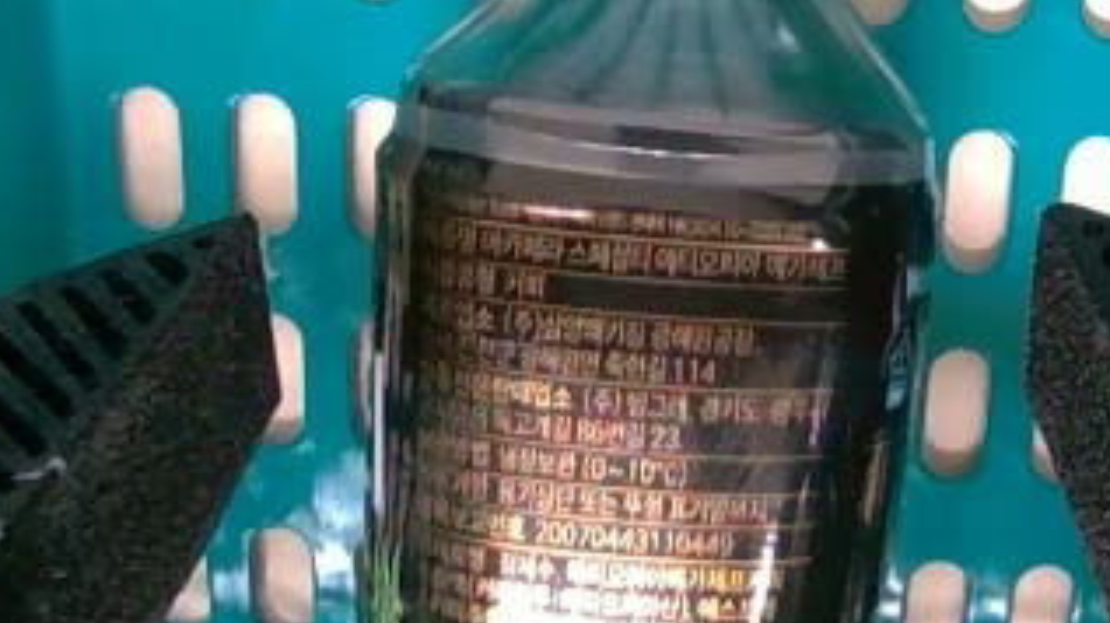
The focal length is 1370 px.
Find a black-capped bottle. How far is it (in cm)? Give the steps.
Pixel: (642, 558)
Edges: (374, 371), (909, 402)
Span in pixels = √((909 - 374)² + (402 - 371)²) = 536 px
Physical span ≈ 6.1 cm
Distance = focal length × physical span / span in pixels = 1370 × 6.1 / 536 = 15.6 cm
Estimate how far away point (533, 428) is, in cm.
14.6
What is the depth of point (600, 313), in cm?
14.3
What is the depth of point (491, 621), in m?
0.153
